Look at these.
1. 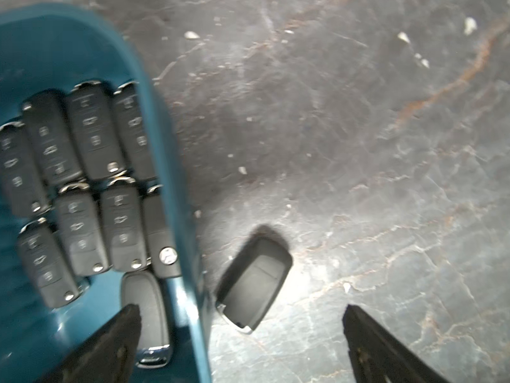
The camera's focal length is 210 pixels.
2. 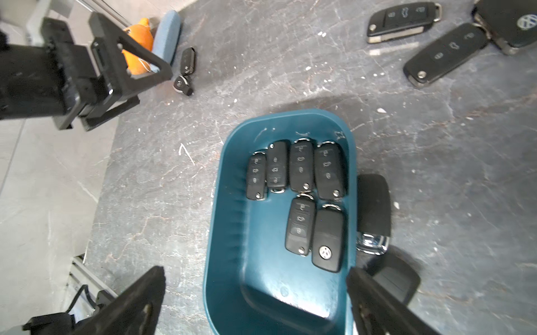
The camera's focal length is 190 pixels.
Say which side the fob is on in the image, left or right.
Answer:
right
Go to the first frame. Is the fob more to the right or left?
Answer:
left
